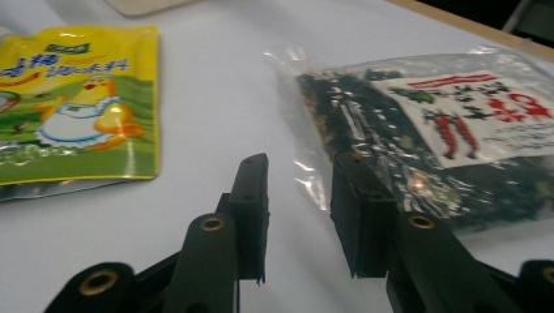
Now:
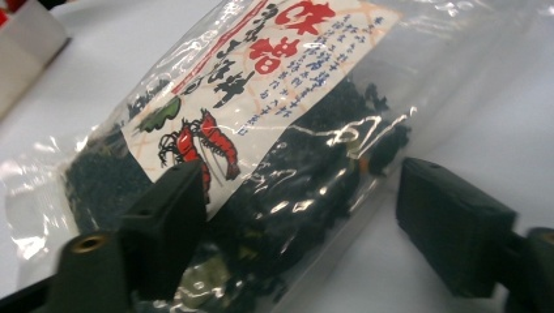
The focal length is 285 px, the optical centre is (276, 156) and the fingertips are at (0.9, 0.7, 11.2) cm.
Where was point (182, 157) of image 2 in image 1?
[440, 128]
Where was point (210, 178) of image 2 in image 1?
[456, 149]
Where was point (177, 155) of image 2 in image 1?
[437, 125]
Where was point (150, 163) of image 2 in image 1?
[414, 117]
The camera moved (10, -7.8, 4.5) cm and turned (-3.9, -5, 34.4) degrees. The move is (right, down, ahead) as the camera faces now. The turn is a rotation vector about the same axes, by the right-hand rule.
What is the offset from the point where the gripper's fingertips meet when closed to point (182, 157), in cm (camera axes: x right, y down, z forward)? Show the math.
In image 1: (440, 128)
Lens distortion: small
Corrected for the turn = (440, 128) rotated by (3.9, 5, -34.4) degrees = (423, 5)
Shift in x = 423 - 182 = 241 px
Pixels from centre = 423 - 276 = 147 px
Depth = (focal length * move right - pixels from centre * move ahead) / shift = (285 * 10 - 147 * 4.5) / 241 = (2850 - 661.5) / 241 = 2188.5 / 241 = 9.1 cm
Right of the camera = (x - centre x) * depth / focal length = (182 - 276) * 9.1 / 285 = -3.0 cm
Down from the camera = (y - centre y) * depth / focal length = (157 - 156) * 9.1 / 285 = 0.0 cm
Offset = (right, down, depth) - fingertips = (-3.0, 0.0, 9.1) - (0.9, 0.7, 11.2) = (-3.9, -0.7, -2.1) cm
Would the fingertips close on that exact spot? maybe
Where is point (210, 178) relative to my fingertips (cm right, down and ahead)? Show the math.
In image 1: (456, 149)
Lens distortion: small
Corrected for the turn = (456, 149) rotated by (3.9, 5, -34.4) degrees = (450, 14)
Shift in x = 450 - 210 = 240 px
Pixels from centre = 450 - 276 = 174 px
Depth = (focal length * move right - pixels from centre * move ahead) / shift = (285 * 10 - 174 * 4.5) / 240 = (2850 - 783) / 240 = 2067 / 240 = 8.6 cm
Right of the camera = (x - centre x) * depth / focal length = (210 - 276) * 8.6 / 285 = -2.0 cm
Down from the camera = (y - centre y) * depth / focal length = (178 - 156) * 8.6 / 285 = 0.7 cm
Offset = (right, down, depth) - fingertips = (-2.0, 0.7, 8.6) - (0.9, 0.7, 11.2) = (-2.9, 0.0, -2.6) cm
Would the fingertips close on that exact spot? maybe
